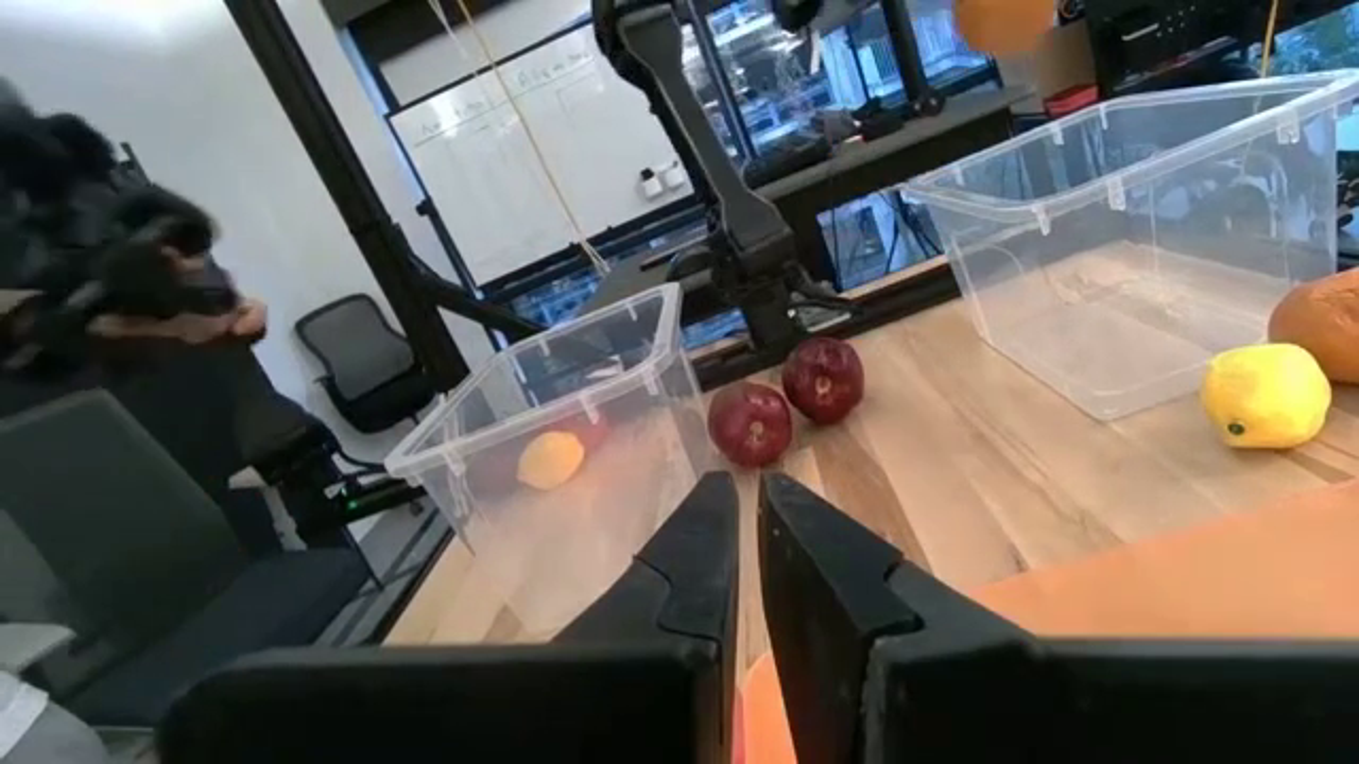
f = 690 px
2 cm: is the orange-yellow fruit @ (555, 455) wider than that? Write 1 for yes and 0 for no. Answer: 1
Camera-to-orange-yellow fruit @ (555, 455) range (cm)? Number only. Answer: 40.6
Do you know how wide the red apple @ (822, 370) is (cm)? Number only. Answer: 6.6
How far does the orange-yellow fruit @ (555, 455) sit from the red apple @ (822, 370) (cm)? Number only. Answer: 24.5
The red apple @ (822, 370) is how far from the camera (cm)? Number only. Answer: 55.8
